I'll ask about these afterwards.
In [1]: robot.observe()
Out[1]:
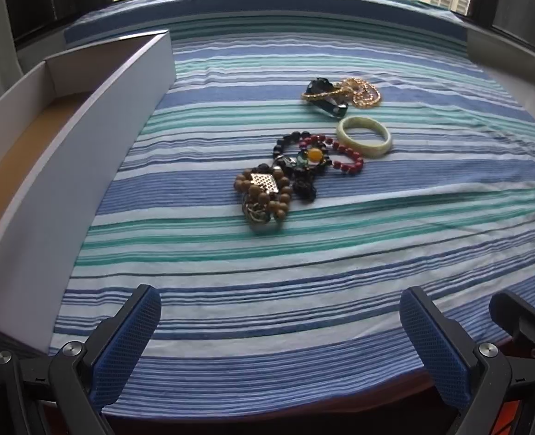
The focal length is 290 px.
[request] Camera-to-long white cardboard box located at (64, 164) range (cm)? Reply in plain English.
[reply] Measured from the camera, the long white cardboard box located at (64, 164) is 21.9 cm away.
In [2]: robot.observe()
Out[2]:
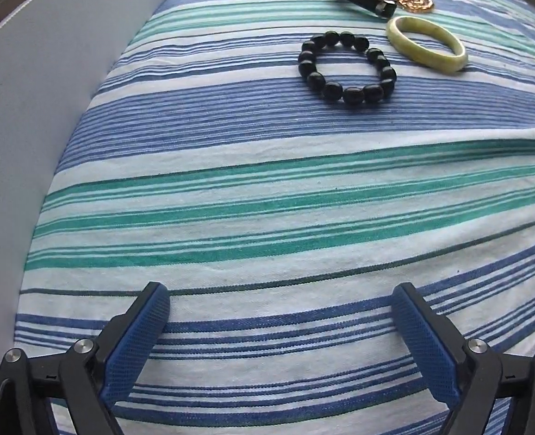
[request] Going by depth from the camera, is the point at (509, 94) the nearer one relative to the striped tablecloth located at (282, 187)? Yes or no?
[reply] no
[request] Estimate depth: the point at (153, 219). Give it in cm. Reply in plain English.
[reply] The camera sees the point at (153, 219) at a depth of 13.2 cm.
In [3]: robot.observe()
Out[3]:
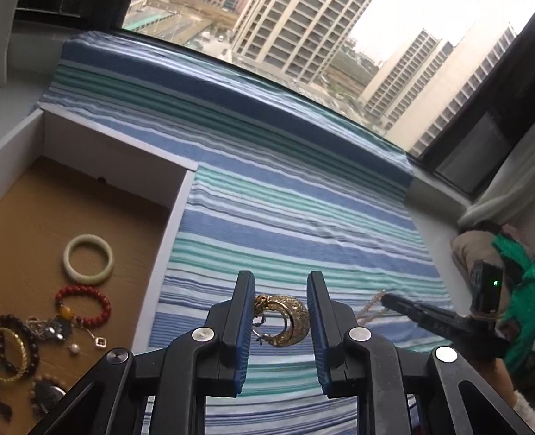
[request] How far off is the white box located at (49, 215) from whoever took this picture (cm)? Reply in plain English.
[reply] Along the camera's viewing axis, the white box located at (49, 215) is 35.2 cm out.
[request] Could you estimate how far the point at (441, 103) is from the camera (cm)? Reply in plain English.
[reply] The z-distance from the camera to the point at (441, 103) is 96.8 cm.
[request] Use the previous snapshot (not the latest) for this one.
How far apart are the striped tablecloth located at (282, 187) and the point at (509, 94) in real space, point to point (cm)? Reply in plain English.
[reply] As the crow flies, the striped tablecloth located at (282, 187) to the point at (509, 94) is 23.1 cm.
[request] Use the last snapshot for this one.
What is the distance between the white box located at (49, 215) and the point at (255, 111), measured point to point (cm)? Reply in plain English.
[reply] As the crow flies, the white box located at (49, 215) to the point at (255, 111) is 56.5 cm.
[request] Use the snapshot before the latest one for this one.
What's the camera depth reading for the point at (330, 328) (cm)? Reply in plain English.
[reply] The point at (330, 328) appears at a camera distance of 10.8 cm.
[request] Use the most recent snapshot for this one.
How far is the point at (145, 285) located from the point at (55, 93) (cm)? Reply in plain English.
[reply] The actual distance between the point at (145, 285) and the point at (55, 93) is close to 54.2 cm.
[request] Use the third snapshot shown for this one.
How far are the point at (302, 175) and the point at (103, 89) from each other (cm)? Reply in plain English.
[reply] The actual distance between the point at (302, 175) and the point at (103, 89) is close to 59.9 cm.
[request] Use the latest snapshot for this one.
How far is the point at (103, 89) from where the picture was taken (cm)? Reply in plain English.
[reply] The point at (103, 89) has a depth from the camera of 58.1 cm.
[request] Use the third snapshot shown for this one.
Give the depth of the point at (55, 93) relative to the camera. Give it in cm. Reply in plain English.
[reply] The photo places the point at (55, 93) at a depth of 50.8 cm.
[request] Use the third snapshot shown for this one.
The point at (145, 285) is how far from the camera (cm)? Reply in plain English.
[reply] The range from the camera to the point at (145, 285) is 37.8 cm.
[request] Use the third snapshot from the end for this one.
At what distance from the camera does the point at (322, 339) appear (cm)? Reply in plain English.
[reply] The point at (322, 339) appears at a camera distance of 21.0 cm.
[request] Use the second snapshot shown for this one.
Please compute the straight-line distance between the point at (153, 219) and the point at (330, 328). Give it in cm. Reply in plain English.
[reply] The point at (330, 328) lies at a distance from the point at (153, 219) of about 9.6 cm.
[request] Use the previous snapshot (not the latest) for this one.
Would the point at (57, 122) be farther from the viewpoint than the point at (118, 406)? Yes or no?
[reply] yes
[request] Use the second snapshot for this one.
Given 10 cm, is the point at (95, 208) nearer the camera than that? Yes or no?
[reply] no
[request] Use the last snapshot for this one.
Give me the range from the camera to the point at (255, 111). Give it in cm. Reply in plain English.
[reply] The depth of the point at (255, 111) is 73.2 cm.
